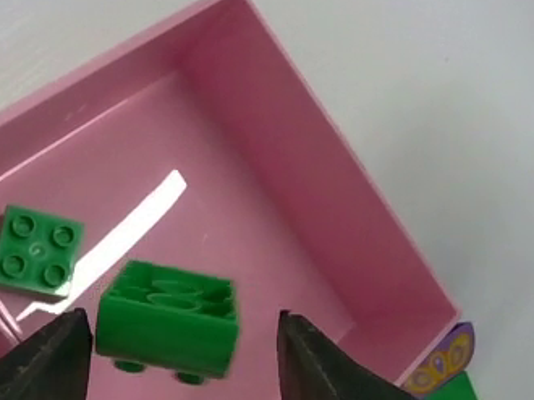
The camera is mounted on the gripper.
Horizontally in the image, which side of the wider pink bin located at [220, 127] is the gripper on? Answer: Left
With respect to the wider pink bin located at [220, 127], what is the relative position of the green brick located at [169, 318] along the camera's left/right, up/down and forward/back axes? Round it. Answer: 1 centimetre left; 8 centimetres down; 17 centimetres back
